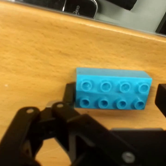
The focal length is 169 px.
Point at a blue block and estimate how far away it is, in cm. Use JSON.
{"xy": [113, 92], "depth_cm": 15.5}
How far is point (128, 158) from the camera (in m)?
0.067
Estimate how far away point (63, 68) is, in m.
0.164
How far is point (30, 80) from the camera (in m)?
0.166
